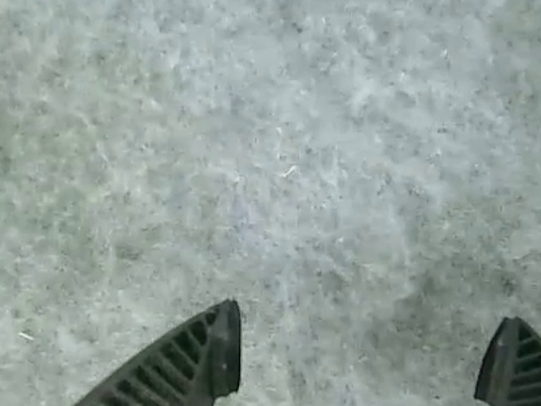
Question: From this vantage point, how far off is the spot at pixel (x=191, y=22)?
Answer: ~19.4 cm

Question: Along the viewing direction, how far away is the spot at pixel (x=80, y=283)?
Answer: ~17.9 cm

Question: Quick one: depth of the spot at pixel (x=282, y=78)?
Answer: ~19.0 cm

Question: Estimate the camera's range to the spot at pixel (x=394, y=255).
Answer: ~17.8 cm

